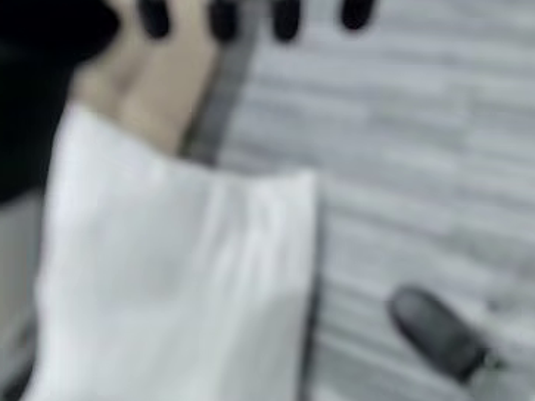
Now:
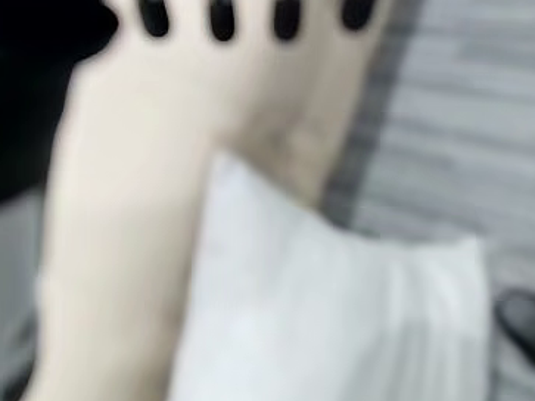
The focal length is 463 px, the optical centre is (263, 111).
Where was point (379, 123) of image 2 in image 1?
[241, 80]
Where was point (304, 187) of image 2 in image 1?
[160, 136]
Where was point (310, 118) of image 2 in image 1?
[159, 66]
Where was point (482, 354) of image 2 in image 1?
[303, 262]
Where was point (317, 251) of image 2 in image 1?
[134, 165]
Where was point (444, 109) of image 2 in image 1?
[294, 65]
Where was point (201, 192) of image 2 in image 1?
hidden
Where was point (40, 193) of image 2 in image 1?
on the gripper
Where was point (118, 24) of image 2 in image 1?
on the gripper
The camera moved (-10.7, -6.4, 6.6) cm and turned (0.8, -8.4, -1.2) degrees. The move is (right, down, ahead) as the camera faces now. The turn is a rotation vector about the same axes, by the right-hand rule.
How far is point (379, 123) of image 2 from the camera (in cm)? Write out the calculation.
Match in image 1: (241, 80)
Lens distortion: small
With the camera's turn undone = (241, 80) rotated by (-0.8, 8.4, 1.2) degrees = (310, 87)
Parallax in x = 310 − 379 = -69 px
Pixels from centre = 310 − 263 = 47 px
Depth = (focal length × move right − pixels from centre × move ahead) / parallax = (463 × (-10.7) − 47 × 6.6) / (-69) = (-4954.1 − 310.2) / (-69) = -5264.3 / (-69) = 76.3 cm
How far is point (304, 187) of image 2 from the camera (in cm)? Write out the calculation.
Match in image 1: (160, 136)
Lens distortion: small
With the camera's turn undone = (160, 136) rotated by (-0.8, 8.4, 1.2) degrees = (229, 140)
Parallax in x = 229 − 304 = -75 px
Pixels from centre = 229 − 263 = -34 px
Depth = (focal length × move right − pixels from centre × move ahead) / parallax = (463 × (-10.7) − (-34) × 6.6) / (-75) = (-4954.1 − (-224.4)) / (-75) = -4729.7 / (-75) = 63.1 cm
